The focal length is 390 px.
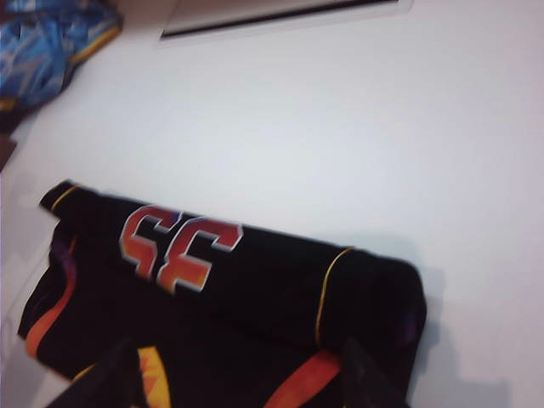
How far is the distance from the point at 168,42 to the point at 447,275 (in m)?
0.514

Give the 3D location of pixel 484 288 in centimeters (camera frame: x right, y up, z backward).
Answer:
(12.9, -5.3, -24.1)

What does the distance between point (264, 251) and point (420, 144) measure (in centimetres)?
15.0

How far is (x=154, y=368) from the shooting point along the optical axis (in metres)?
0.331

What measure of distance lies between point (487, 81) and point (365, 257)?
16.9 centimetres

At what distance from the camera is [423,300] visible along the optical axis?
240 mm

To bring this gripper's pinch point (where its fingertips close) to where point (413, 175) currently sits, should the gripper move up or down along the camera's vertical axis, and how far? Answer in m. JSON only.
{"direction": "up", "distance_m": 0.058}

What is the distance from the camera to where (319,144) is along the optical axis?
35.4cm

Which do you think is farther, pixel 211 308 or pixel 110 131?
pixel 110 131

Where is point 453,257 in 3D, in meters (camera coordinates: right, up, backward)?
(0.117, -0.036, -0.257)

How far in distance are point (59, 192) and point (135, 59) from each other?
25.6 cm

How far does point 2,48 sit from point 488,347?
87.0 centimetres

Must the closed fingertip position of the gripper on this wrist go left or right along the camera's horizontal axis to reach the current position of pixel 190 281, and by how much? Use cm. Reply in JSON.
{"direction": "left", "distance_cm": 6.6}

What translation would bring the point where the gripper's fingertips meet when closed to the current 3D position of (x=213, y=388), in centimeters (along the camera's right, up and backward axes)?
(-3.9, -10.3, -19.8)

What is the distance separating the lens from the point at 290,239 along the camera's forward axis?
0.315 m

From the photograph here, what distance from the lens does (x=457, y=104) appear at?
0.301 m

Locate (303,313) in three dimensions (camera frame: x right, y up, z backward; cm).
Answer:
(1.9, -7.9, -27.5)

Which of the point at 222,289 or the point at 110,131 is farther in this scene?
the point at 110,131

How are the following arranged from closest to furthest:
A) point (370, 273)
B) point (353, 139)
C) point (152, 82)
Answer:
point (370, 273)
point (353, 139)
point (152, 82)

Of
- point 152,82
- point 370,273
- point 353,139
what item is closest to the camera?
point 370,273

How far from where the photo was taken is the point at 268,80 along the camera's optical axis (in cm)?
42.9

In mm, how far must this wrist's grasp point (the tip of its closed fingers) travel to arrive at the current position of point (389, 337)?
164

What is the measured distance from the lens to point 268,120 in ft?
1.319

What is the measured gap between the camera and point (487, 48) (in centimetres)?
30.9

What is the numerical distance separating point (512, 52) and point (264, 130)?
0.222 metres

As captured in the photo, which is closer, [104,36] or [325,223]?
[325,223]

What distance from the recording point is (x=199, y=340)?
0.322 m
